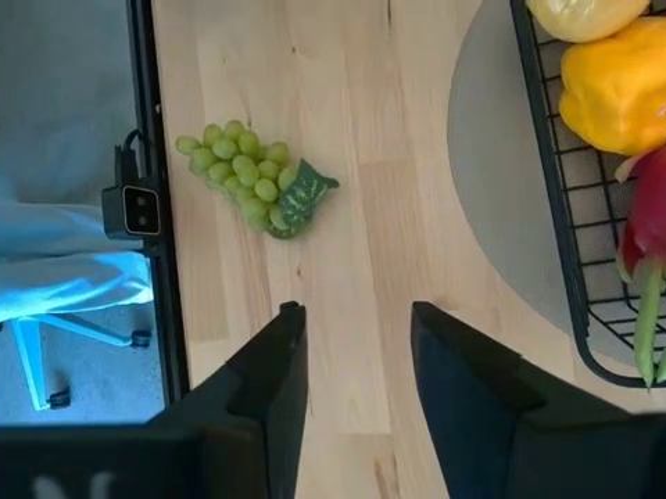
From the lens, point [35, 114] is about 1475 mm away.
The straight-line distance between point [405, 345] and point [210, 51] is 327 mm.
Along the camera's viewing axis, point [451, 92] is 364 mm out.
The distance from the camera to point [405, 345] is 369 mm.
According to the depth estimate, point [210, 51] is 425 mm from the camera.
